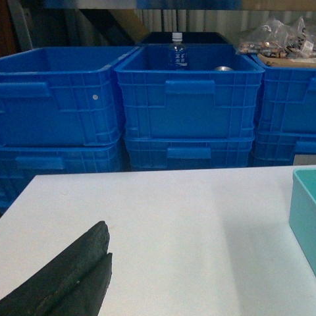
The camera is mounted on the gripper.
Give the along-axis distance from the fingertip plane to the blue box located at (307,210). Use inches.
8.3 in.
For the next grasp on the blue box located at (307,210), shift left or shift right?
Right.
